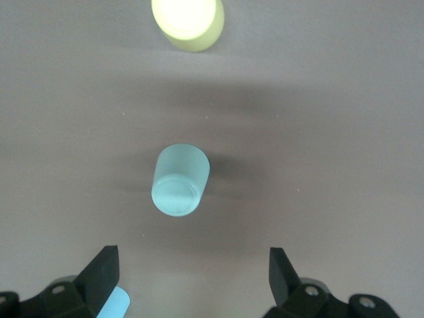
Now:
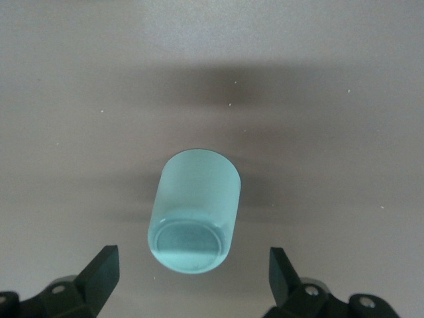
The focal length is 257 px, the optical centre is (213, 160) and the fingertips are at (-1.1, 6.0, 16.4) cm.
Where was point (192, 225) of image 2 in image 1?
[179, 184]
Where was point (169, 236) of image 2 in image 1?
[164, 190]
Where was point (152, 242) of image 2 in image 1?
[153, 194]
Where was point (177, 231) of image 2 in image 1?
[169, 187]
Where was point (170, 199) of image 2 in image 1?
[166, 170]
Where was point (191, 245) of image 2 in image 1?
[177, 196]
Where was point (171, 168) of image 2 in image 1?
[167, 153]
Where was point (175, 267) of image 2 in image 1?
[165, 211]
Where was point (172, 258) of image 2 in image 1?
[164, 203]
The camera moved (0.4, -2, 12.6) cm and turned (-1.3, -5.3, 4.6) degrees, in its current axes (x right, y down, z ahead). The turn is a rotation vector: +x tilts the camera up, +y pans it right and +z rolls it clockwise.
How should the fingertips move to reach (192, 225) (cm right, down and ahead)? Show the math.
In image 1: (179, 184)
Lens distortion: small
With the camera's turn undone = (179, 184) rotated by (1.3, 5.3, -4.6) degrees = (205, 180)
Disparity in y = 180 − 225 = -45 px
Pixels from centre = 180 − 160 = 20 px
Depth = (focal length × move down − pixels from centre × move ahead) / disparity = (257 × (-2) − 20 × 12.6) / (-45) = (-514 − 252) / (-45) = -766 / (-45) = 17.0 cm
Right of the camera = (x − centre x) × depth / focal length = (192 − 213) × 17.0 / 257 = -1.4 cm
Down from the camera = (y − centre y) × depth / focal length = (225 − 160) × 17.0 / 257 = 4.3 cm
Offset = (right, down, depth) − fingertips = (-1.4, 4.3, 17.0) − (-1.1, 6.0, 16.4) = (-0.3, -1.7, 0.6) cm
Between the fingers? maybe
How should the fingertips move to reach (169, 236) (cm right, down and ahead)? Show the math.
In image 1: (164, 190)
Lens distortion: small
With the camera's turn undone = (164, 190) rotated by (1.3, 5.3, -4.6) degrees = (191, 187)
Disparity in y = 187 − 236 = -49 px
Pixels from centre = 187 − 160 = 27 px
Depth = (focal length × move down − pixels from centre × move ahead) / disparity = (257 × (-2) − 27 × 12.6) / (-49) = (-514 − 340.2) / (-49) = -854.2 / (-49) = 17.4 cm
Right of the camera = (x − centre x) × depth / focal length = (169 − 213) × 17.4 / 257 = -3.0 cm
Down from the camera = (y − centre y) × depth / focal length = (236 − 160) × 17.4 / 257 = 5.1 cm
Offset = (right, down, depth) − fingertips = (-3.0, 5.1, 17.4) − (-1.1, 6.0, 16.4) = (-1.9, -0.9, 1.0) cm
Between the fingers? maybe
